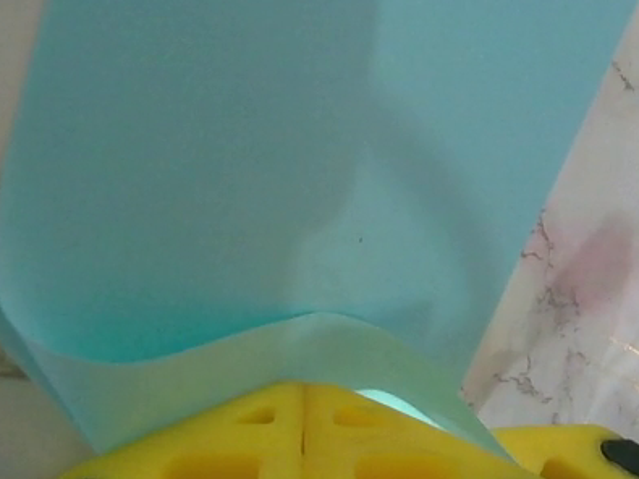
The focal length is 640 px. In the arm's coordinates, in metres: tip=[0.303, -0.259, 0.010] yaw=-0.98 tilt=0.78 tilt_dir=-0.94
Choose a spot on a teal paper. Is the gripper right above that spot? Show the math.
Teal paper: at (322, 52)
Spot straight below the gripper: (302, 416)
Error right in the picture ≈ 0.003 m
Error up in the picture ≈ 0.053 m
Picture right, in the arm's axes = (cos(yaw), sin(yaw)) = (cos(-0.98), sin(-0.98)) = (0.557, -0.830)
Picture up, in the arm's axes = (-sin(yaw), cos(yaw)) = (0.830, 0.557)
Move = error right × picture right + error up × picture up = 0.003 × (0.557, -0.830) + 0.053 × (0.830, 0.557) = (0.046, 0.027) m
Goal = tip + move = (0.303, -0.259) + (0.046, 0.027) = (0.349, -0.232) m
Distance to move = √(0.046² + 0.027²) = 0.053 m
Lined up (within 0.02 m)? 0.053 ≥ 0.02, so no
